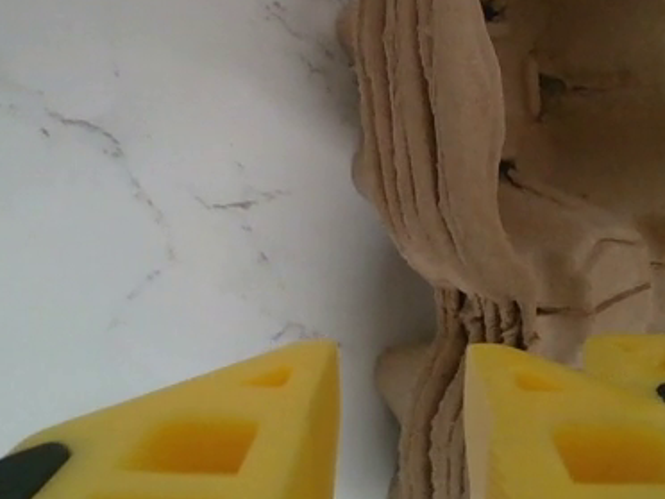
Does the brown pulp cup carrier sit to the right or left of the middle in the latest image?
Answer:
right
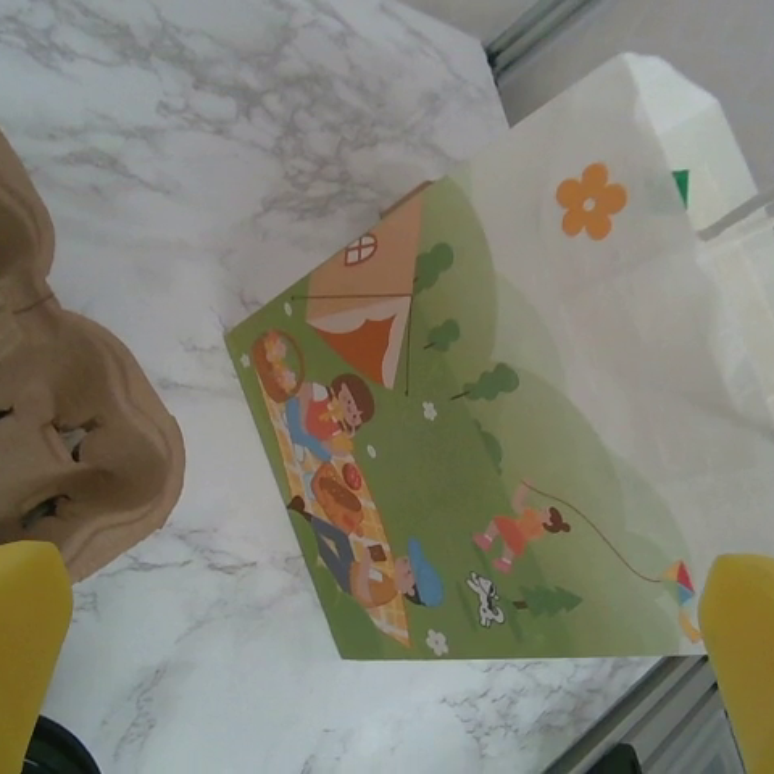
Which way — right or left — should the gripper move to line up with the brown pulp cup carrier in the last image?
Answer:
left
